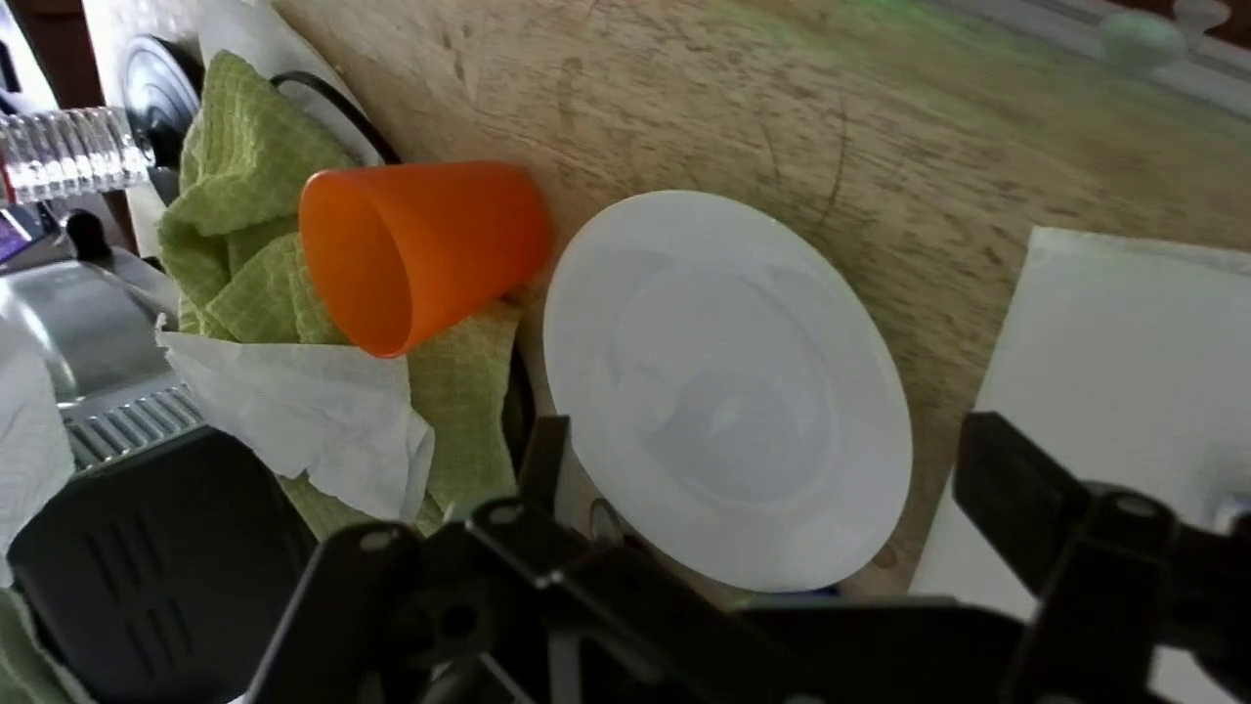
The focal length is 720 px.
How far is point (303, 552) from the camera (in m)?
0.506
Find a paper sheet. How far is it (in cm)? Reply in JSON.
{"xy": [1124, 372], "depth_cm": 19.8}
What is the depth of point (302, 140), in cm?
38.4
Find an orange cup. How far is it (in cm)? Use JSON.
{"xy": [430, 248], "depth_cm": 26.5}
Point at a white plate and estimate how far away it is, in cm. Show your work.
Pixel: (723, 391)
Edge pixels: (622, 200), (831, 584)
Apparent span = √((831 − 622)² + (584 − 200)²) = 437 px
Physical span ≈ 16.8 cm
Depth = focal length × physical span ÷ apparent span = 720 × 16.8 ÷ 437 = 27.7 cm
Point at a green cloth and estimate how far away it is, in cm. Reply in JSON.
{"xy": [239, 166], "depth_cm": 38.9}
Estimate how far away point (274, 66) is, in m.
0.403
